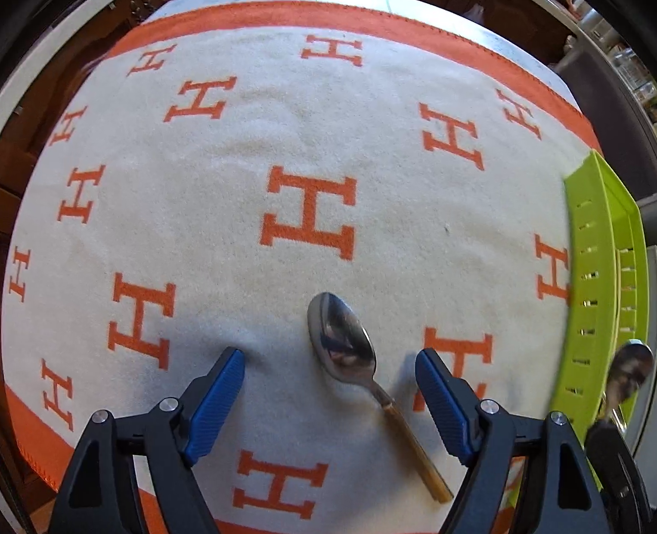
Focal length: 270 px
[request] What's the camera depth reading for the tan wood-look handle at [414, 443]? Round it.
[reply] ~11 centimetres
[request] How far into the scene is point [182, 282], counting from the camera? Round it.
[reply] ~12 centimetres
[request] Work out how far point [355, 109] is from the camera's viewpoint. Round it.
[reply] ~15 centimetres
